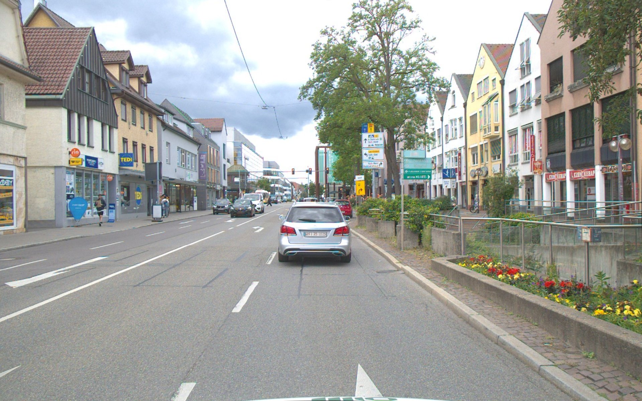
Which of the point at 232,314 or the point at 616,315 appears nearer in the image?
the point at 616,315

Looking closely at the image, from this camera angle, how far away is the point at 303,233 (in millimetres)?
12400

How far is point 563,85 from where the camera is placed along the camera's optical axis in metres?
33.1

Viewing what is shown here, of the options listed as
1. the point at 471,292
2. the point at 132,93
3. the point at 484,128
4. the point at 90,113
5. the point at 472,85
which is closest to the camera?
the point at 471,292

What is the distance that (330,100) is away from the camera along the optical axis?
39.5 meters

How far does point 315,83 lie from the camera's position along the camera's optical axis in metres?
42.4

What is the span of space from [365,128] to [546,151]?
12063mm

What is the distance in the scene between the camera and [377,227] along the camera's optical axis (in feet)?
80.0

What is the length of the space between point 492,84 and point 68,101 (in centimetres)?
3863

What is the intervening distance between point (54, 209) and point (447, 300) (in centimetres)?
2701

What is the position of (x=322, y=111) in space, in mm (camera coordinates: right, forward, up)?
(-330, 43612, 6575)

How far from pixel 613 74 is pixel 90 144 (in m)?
32.3

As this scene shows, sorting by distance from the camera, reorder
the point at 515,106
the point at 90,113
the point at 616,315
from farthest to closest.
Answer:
the point at 515,106
the point at 90,113
the point at 616,315

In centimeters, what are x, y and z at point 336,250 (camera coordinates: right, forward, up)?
(23, 1236, -117)

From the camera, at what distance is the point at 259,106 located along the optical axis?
1913 inches

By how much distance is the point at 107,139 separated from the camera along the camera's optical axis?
118 ft

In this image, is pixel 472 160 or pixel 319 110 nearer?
pixel 319 110

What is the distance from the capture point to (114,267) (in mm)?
12309

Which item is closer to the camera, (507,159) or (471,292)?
(471,292)

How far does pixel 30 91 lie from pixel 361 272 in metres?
25.7

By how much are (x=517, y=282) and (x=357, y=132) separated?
102 feet

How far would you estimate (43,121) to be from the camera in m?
29.4

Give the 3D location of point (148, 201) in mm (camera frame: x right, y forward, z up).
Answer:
(-15829, 48070, -362)
